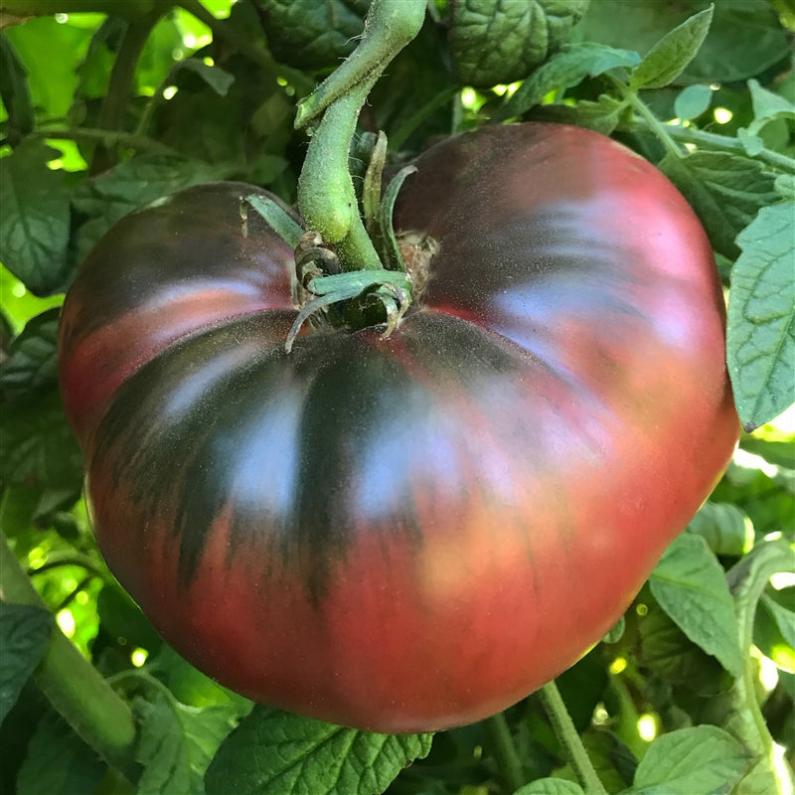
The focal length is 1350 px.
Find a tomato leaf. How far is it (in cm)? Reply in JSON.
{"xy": [699, 598], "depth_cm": 26.7}
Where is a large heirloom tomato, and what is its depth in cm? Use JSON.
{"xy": [408, 432], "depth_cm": 19.5}
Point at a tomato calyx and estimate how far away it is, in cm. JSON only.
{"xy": [334, 270], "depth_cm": 21.4}
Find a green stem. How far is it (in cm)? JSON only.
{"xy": [646, 115], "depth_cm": 25.6}
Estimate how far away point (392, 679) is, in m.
0.20
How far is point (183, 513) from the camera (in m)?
0.20
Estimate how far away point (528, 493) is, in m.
0.20
